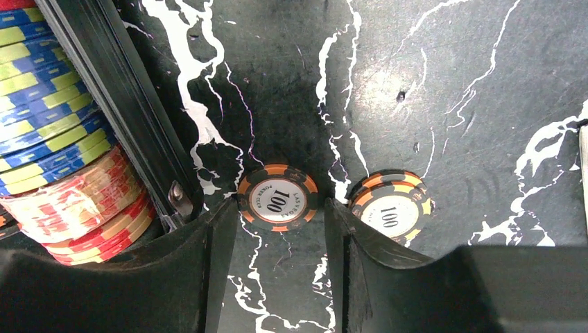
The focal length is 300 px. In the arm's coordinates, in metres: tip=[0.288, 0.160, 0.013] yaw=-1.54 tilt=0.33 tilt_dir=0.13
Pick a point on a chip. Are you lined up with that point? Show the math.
Chip: at (278, 192)
Spot straight below the gripper: (278, 205)
Error right in the picture ≈ 0.000 m
Error up in the picture ≈ 0.009 m
Picture right, in the arm's axes = (cos(yaw), sin(yaw)) = (cos(-1.54), sin(-1.54)) = (0.031, -1.000)
Picture up, in the arm's axes = (-sin(yaw), cos(yaw)) = (1.000, 0.031)
Move = error right · picture right + error up · picture up = 0.000 · (0.031, -1.000) + 0.009 · (1.000, 0.031) = (0.009, 0.000) m
Goal = tip + move = (0.288, 0.160) + (0.009, 0.000) = (0.297, 0.160) m
Length of the move = √(0.009² + 0.000²) = 0.009 m
Lined up (within 0.02 m)? 0.009 < 0.02, so yes
